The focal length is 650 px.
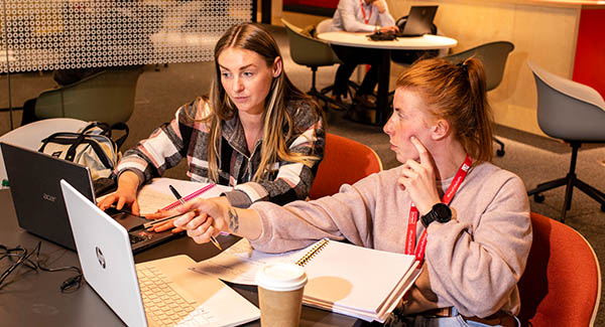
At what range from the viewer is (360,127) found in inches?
229

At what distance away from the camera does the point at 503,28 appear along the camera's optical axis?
586 cm

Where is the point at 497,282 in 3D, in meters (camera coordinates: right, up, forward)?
(0.41, -0.25, 1.35)

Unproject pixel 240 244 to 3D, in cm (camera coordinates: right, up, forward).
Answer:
(-15, -20, 155)

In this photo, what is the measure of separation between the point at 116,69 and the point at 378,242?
8.16 feet

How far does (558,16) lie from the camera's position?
541 cm

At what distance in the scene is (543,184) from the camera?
4.01 m

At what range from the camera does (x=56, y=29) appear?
333cm

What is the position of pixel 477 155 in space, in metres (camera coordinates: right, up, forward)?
(0.44, 0.02, 1.62)

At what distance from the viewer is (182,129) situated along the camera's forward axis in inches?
83.5

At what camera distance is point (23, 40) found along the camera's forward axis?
10.8 ft

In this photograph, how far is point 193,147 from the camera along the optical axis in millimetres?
2115

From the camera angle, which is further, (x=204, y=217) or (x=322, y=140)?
(x=322, y=140)

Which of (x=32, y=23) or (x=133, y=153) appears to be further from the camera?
(x=32, y=23)

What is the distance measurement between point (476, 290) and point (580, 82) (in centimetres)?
459

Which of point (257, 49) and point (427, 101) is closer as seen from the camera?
point (427, 101)

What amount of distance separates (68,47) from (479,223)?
2.61 metres

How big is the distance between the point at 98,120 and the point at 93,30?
24.0 inches

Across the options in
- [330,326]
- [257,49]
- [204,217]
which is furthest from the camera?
[257,49]

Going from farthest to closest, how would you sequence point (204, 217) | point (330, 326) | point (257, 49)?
1. point (257, 49)
2. point (204, 217)
3. point (330, 326)

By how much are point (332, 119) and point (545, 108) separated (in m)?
2.48

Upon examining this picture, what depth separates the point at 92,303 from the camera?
4.18ft

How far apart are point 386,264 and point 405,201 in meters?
0.28
